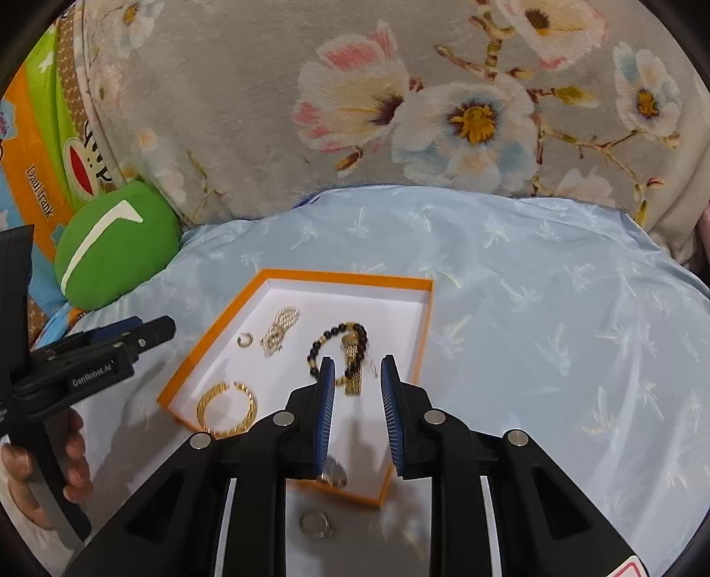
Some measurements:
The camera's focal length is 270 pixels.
<question>I'd like to know how much farther the spot at pixel (x=259, y=284) is than the spot at pixel (x=548, y=338) from where the camera is.</question>
<answer>About 11.5cm</answer>
<question>Answer this for the image: the spot at pixel (x=341, y=267) closer to the camera than the spot at pixel (x=359, y=183)? Answer yes or no.</question>
<answer>Yes</answer>
<question>Relative to the camera, is the spot at pixel (x=542, y=203) farther off than the spot at pixel (x=564, y=143)? Answer yes or no.</question>
<answer>Yes</answer>
<question>the camera and the spot at pixel (x=420, y=410) less than 4cm apart? Answer yes or no.</question>
<answer>No</answer>
